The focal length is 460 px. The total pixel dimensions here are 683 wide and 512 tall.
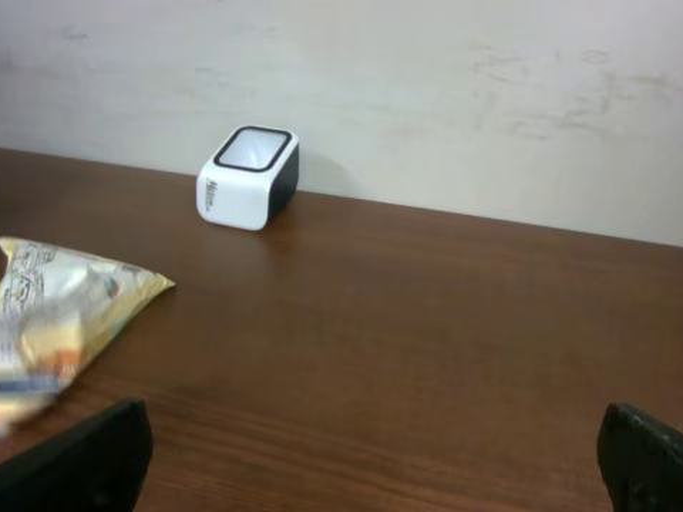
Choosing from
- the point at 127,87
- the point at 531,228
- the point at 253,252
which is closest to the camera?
the point at 253,252

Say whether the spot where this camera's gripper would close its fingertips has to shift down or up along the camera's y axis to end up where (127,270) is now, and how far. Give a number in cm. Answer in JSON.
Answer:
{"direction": "up", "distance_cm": 2.3}

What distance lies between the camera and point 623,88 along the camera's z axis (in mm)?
500

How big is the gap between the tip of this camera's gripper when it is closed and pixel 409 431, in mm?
230

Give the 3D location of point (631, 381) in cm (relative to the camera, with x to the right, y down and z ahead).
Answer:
(23.2, 10.1, 35.3)

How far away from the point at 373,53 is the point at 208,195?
259 mm

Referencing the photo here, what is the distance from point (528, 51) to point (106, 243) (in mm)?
512

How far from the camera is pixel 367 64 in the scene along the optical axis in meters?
0.562

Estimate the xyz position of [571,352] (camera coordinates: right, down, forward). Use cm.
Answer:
(19.6, 8.2, 38.1)

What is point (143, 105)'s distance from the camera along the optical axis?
26.22 inches

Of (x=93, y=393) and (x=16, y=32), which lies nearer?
(x=93, y=393)

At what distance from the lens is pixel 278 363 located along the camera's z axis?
1.171ft

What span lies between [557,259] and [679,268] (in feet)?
0.492

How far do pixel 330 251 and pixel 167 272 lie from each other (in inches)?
6.59

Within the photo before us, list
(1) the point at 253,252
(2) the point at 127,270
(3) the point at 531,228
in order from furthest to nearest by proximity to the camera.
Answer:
(3) the point at 531,228 > (1) the point at 253,252 > (2) the point at 127,270

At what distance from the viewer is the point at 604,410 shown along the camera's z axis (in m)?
0.325

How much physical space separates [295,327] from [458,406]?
0.149 m

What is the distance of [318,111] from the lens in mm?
606

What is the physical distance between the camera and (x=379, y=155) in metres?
0.613

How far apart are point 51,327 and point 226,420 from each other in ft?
0.439

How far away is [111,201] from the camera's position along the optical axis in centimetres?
60.1

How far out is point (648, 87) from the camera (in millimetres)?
493

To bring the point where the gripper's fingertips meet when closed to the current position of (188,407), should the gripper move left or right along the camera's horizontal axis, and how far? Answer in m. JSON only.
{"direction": "left", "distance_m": 0.109}

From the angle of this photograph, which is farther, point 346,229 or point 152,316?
point 346,229

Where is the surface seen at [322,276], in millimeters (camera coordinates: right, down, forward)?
(-18, 21, 468)

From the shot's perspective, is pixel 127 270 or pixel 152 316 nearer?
pixel 127 270

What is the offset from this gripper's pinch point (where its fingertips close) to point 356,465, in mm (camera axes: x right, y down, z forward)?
(3, 94, 187)
